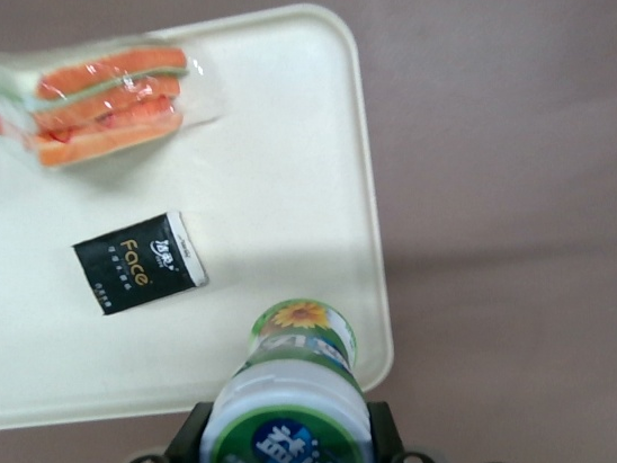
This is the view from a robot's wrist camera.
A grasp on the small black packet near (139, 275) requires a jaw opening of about 73 millimeters.
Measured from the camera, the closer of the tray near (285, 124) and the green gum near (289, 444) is the green gum.
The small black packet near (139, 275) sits 295 millimeters from the camera.
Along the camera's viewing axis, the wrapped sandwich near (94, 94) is 224 millimeters out.
